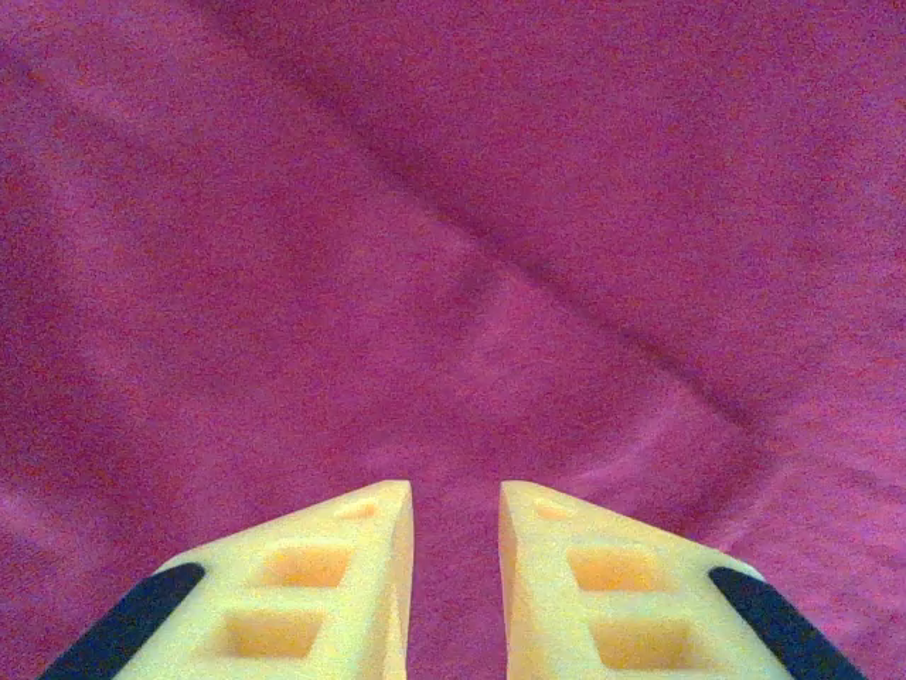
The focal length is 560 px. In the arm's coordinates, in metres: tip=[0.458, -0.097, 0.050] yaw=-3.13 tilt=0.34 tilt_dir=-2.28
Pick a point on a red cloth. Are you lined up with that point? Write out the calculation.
Red cloth: pixel (331, 248)
Going straight down, the gripper lands at: (424, 433)
Gap right in the picture: about -0.019 m
Gap up in the picture: about 0.042 m
Picture right, in the arm's axes = (cos(yaw), sin(yaw)) = (cos(-3.13), sin(-3.13)) = (-1.000, -0.012)
Picture up, in the arm's axes = (-sin(yaw), cos(yaw)) = (0.012, -1.000)
Move = gap right * picture right + gap up * picture up = -0.019 * (-1.000, -0.012) + 0.042 * (0.012, -1.000) = (0.020, -0.042) m
Target = tip + move = (0.458, -0.097) + (0.020, -0.042) = (0.478, -0.139) m
Distance to move = sqrt(0.020^2 + (-0.042)^2) = 0.047 m
Lined up (within 0.02 m)? 0.047 >= 0.02, so no
